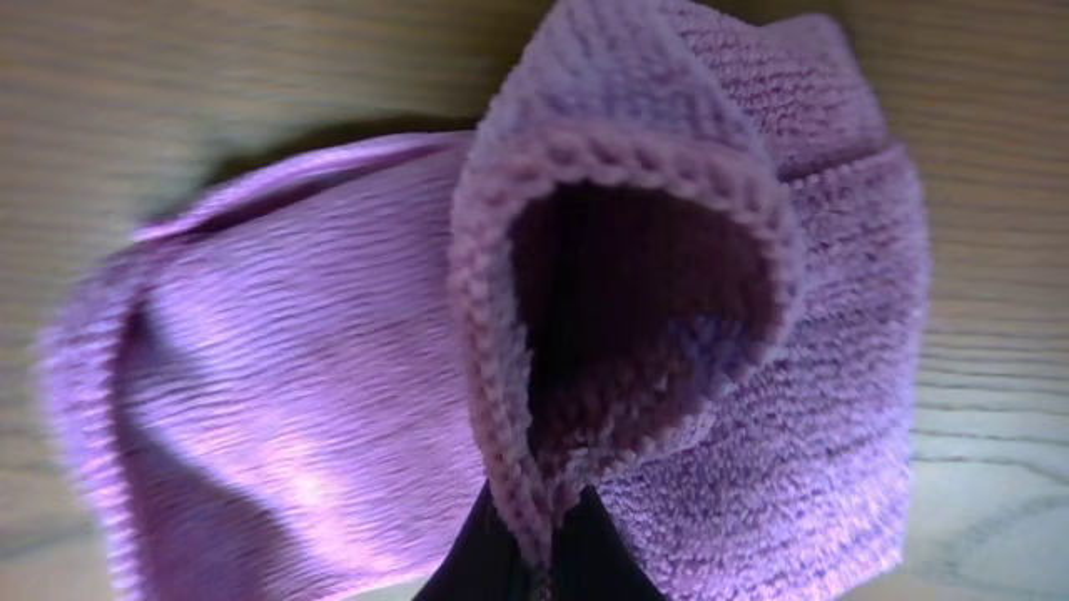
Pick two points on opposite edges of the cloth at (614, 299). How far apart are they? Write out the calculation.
True size ≈ 20.5 cm
Edge pixels: (70, 299), (924, 299)
Size in the image = 924 - 70 = 854 px
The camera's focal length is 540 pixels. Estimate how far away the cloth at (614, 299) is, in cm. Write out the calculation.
Distance from the camera = focal length * true size / size in the image = 540 * 20.5 / 854 = 13.0 cm
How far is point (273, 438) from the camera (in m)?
0.123
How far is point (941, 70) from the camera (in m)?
0.133
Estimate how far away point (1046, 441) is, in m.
0.184
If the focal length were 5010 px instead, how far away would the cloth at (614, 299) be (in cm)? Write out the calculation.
Distance from the camera = focal length * true size / size in the image = 5010 * 20.5 / 854 = 120.3 cm
